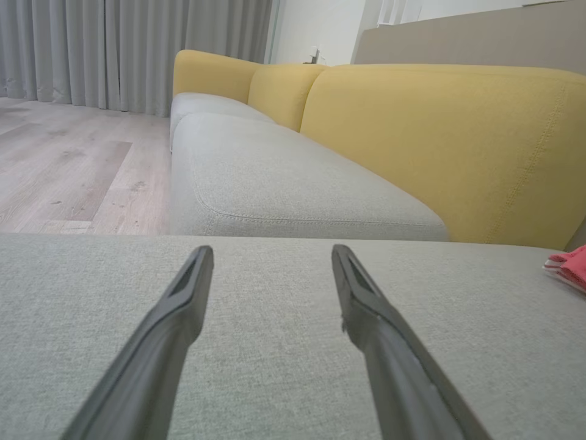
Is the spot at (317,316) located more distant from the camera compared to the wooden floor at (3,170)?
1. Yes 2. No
2
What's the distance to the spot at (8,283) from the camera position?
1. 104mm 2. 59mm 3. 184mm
3
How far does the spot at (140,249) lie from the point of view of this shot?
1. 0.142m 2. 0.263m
2
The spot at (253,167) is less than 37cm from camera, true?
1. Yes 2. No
2
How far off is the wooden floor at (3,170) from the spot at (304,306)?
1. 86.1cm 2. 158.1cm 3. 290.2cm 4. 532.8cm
2
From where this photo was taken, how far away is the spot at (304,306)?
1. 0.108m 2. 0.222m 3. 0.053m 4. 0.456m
2
